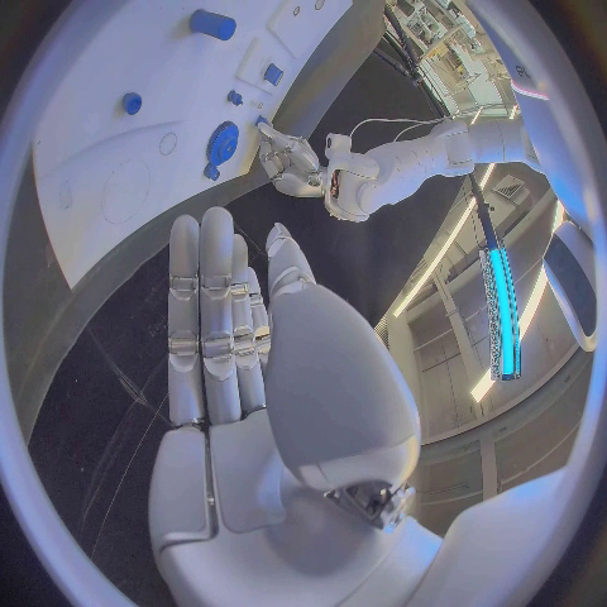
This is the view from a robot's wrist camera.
How far is pixel x=401, y=209 from where the picture was taken in cm? A rough figure will do.
97 centimetres
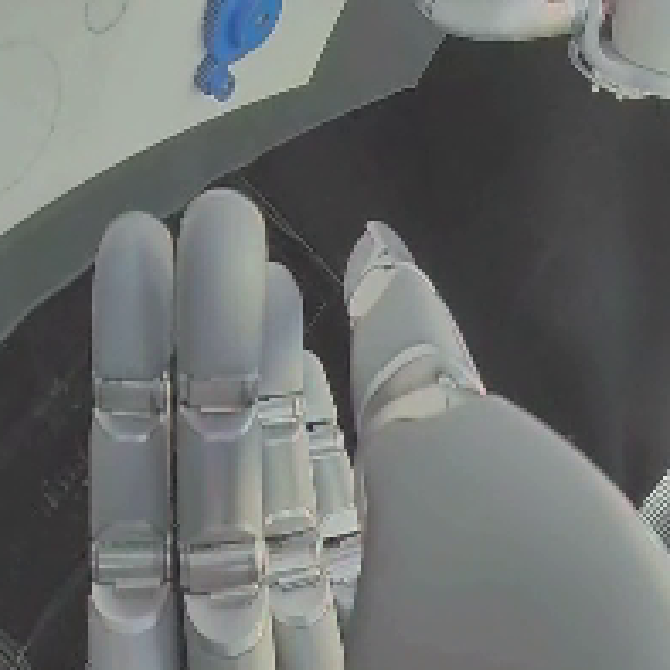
How far is pixel x=532, y=79 from where the picture was taken in cm? A rough figure will do.
94 centimetres
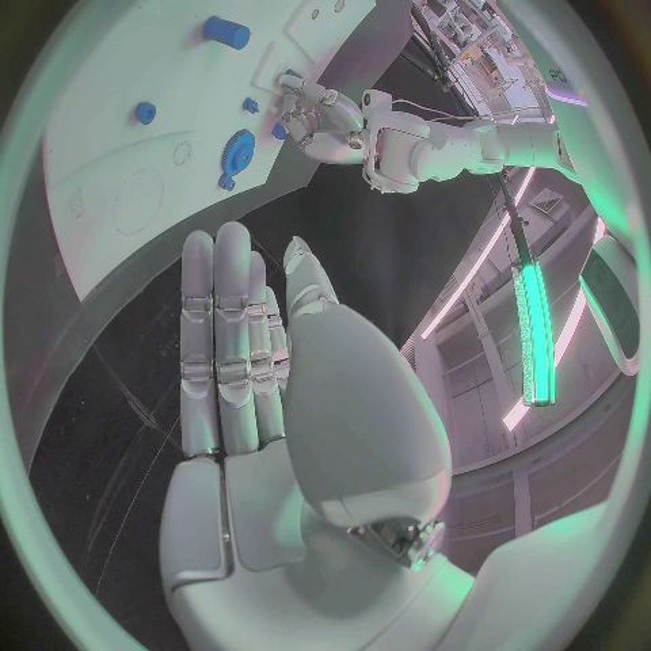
How far is pixel x=441, y=346 from where the picture was taken in cm? A rough figure will do.
256 centimetres
